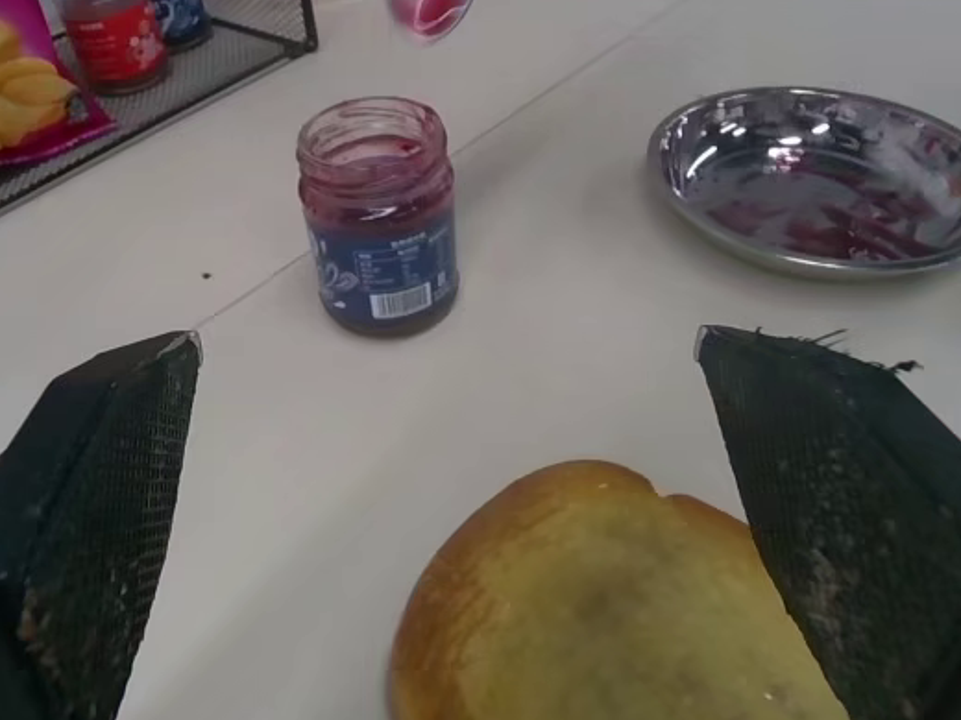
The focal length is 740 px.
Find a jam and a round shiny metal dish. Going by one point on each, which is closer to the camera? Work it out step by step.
Jam: pixel (374, 157), depth ~ 25.5 cm
Round shiny metal dish: pixel (812, 183), depth ~ 33.3 cm
Compare the depths: 25.5 < 33.3
Answer: jam
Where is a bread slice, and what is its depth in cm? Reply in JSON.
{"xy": [590, 600], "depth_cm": 18.9}
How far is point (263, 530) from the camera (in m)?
0.237
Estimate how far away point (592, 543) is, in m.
0.202
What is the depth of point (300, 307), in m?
0.315
